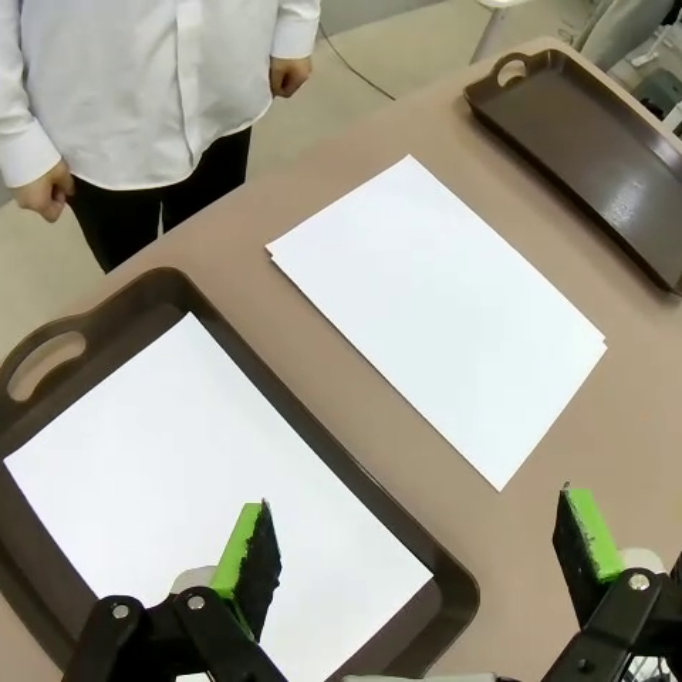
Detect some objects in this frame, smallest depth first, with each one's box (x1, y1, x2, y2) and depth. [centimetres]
- white paper sheet: [6, 315, 431, 682]; 35.9 cm
- white paper sheet: [269, 156, 605, 490]; 48.9 cm

